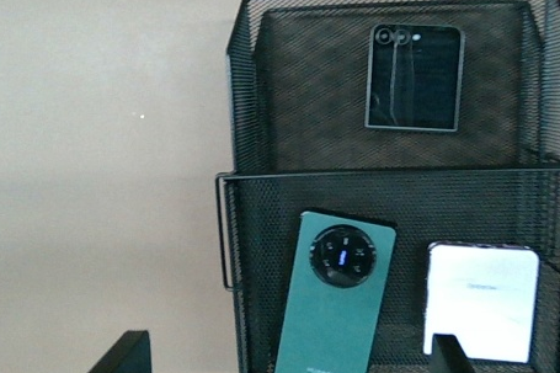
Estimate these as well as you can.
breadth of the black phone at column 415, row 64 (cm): 7.2
